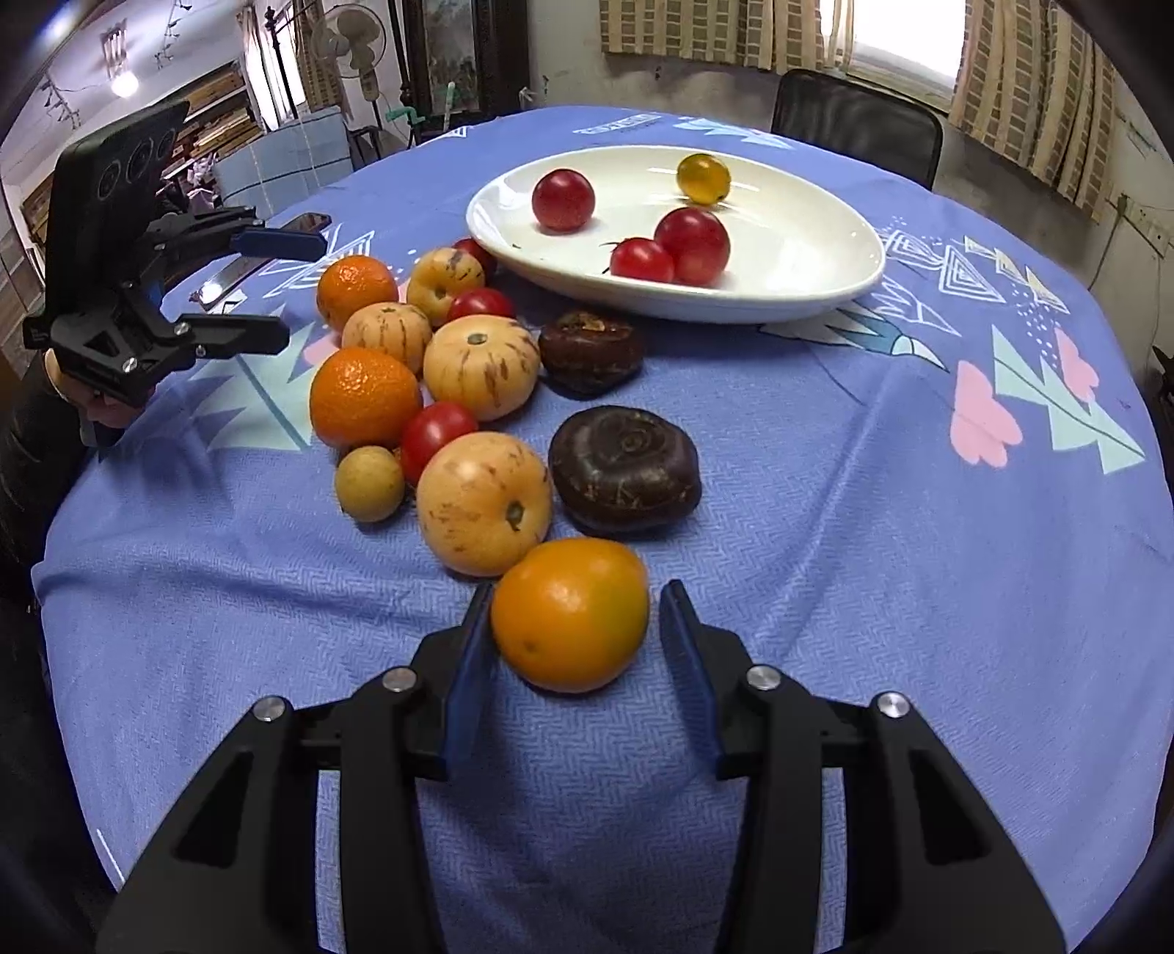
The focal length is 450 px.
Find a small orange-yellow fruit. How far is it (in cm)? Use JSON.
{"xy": [571, 615], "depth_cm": 9.5}
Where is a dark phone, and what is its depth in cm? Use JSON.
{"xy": [304, 219], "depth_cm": 36.0}
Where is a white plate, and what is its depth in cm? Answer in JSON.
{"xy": [821, 293], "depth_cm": 15.8}
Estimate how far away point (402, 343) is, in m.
0.17
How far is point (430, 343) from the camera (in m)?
0.17
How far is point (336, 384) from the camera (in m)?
0.14
